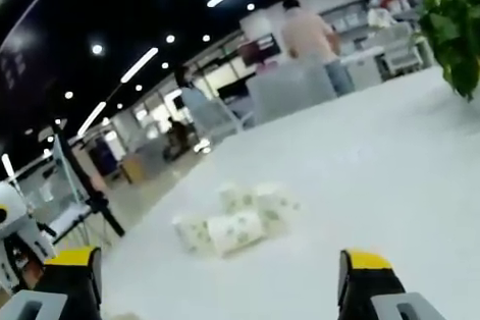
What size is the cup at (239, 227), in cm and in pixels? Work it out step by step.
Physical span ≈ 8.3 cm
Endpoints: (211, 239), (260, 219)
Span in pixels = √((260 − 211)² + (239 − 219)²) = 53 px
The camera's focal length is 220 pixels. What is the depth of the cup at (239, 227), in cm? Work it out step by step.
Distance = focal length × physical span ÷ span in pixels = 220 × 8.3 ÷ 53 = 34.5 cm
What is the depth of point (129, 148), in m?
5.066
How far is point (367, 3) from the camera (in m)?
2.908
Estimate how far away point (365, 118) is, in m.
0.546
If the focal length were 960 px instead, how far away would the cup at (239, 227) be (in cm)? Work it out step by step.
Distance = focal length × physical span ÷ span in pixels = 960 × 8.3 ÷ 53 = 150.3 cm
